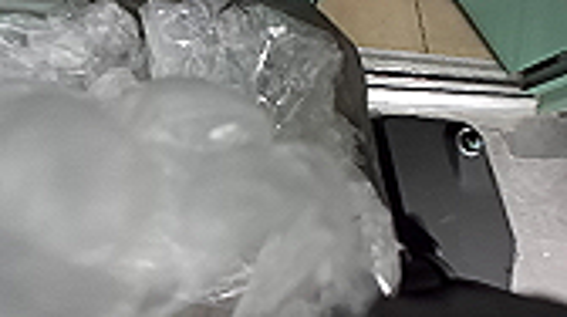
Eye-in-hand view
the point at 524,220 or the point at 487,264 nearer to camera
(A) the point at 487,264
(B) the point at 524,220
A
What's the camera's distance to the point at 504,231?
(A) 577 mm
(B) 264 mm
A
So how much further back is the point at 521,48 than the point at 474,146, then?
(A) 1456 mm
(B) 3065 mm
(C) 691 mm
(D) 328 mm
D
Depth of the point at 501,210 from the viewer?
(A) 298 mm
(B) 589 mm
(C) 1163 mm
B
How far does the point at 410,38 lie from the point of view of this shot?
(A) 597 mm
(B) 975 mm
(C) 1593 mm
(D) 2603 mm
B
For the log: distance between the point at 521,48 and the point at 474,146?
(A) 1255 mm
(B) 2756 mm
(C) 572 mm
C
